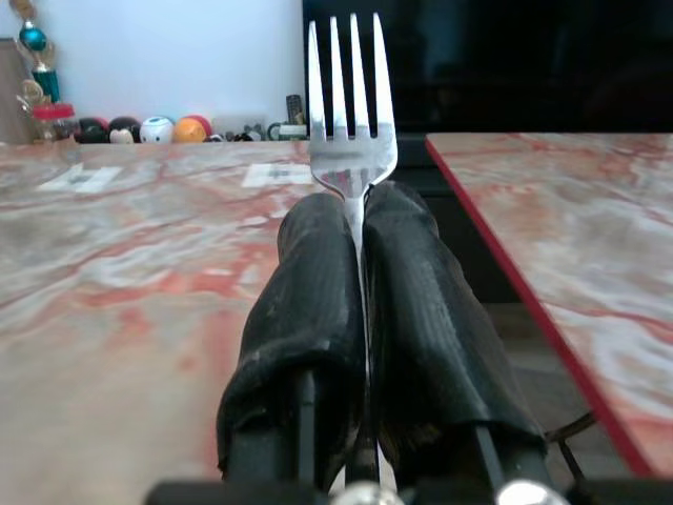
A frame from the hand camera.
* **the fork seen at 354,160 to pixel 195,384 dist:** 22.5 centimeters
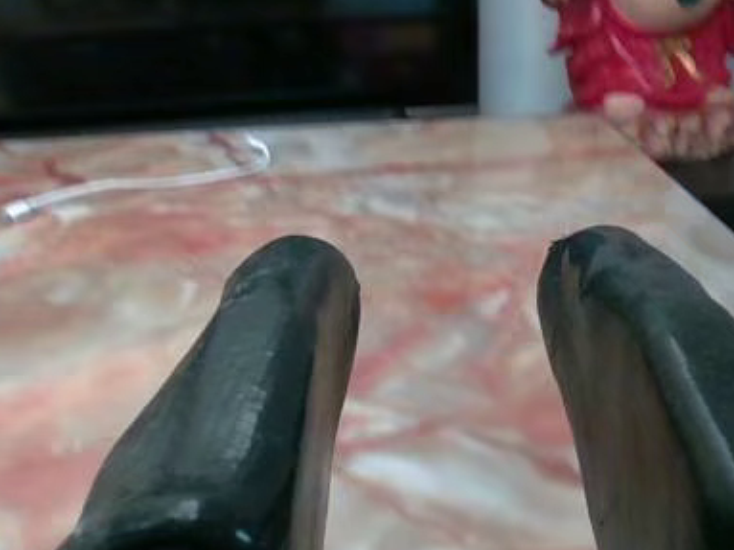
* **pixel 424,422 to the statue seen at 650,10 dist:** 77.7 centimeters
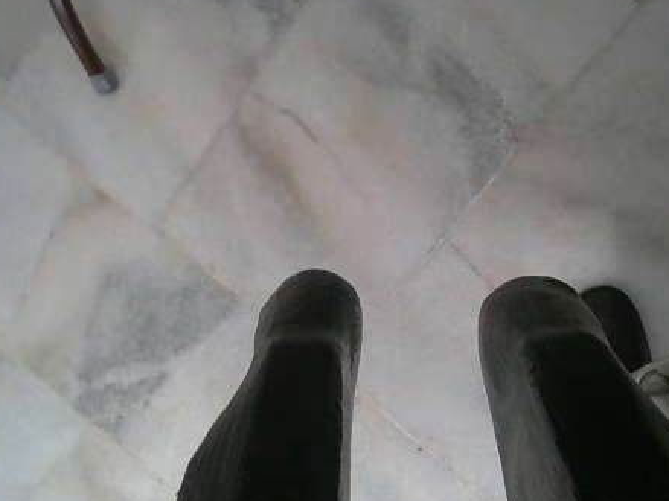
* **pixel 144,372 to pixel 535,26 dist:** 51.5 centimeters
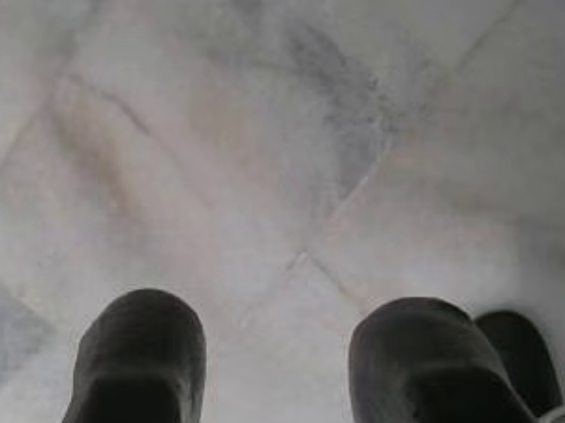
* **pixel 387,87 to the floor seen at 179,126 dist:** 16.1 centimeters
